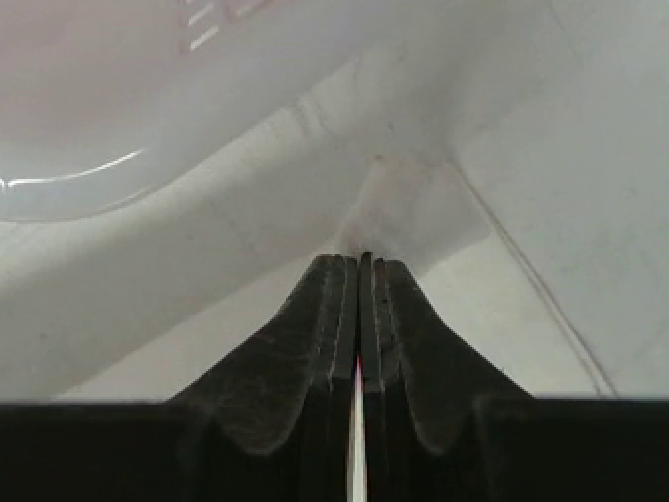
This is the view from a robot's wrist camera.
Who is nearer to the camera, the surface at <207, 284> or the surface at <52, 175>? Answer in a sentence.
That would be the surface at <52, 175>.
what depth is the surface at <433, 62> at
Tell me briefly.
Looks like 0.226 m.
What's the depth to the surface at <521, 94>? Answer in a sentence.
I'd say 0.231 m.
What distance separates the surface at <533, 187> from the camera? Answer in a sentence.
The depth is 0.244 m.
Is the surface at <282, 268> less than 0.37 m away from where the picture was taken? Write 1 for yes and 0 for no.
1
